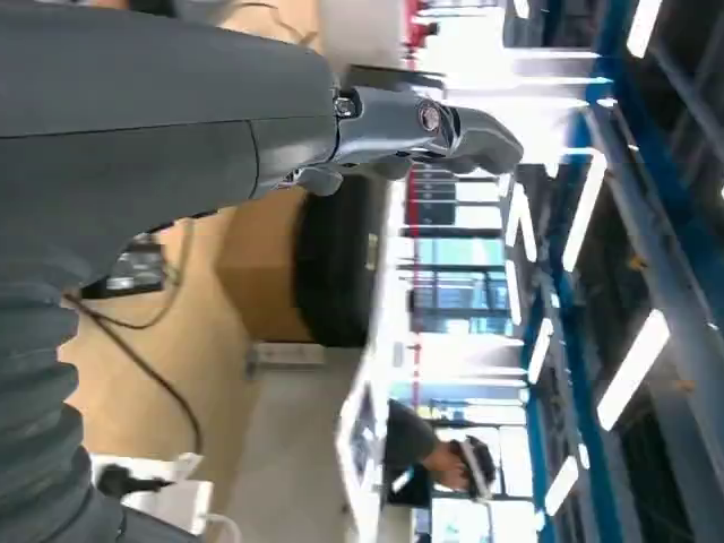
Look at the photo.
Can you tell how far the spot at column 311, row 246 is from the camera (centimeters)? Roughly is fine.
77 cm
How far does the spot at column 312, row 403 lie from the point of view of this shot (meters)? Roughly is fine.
0.91 m
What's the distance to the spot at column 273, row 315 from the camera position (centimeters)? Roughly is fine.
85 cm
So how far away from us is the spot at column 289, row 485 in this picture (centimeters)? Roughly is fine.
82 cm
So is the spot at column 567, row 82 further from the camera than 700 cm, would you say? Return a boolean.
false
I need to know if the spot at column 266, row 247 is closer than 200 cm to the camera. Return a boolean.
true
